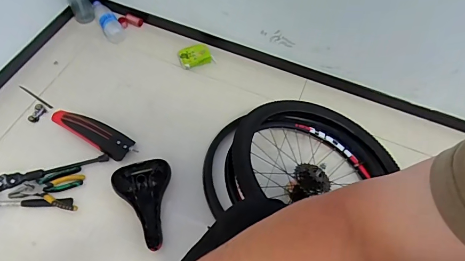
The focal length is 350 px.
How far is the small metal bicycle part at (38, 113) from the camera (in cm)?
107.3
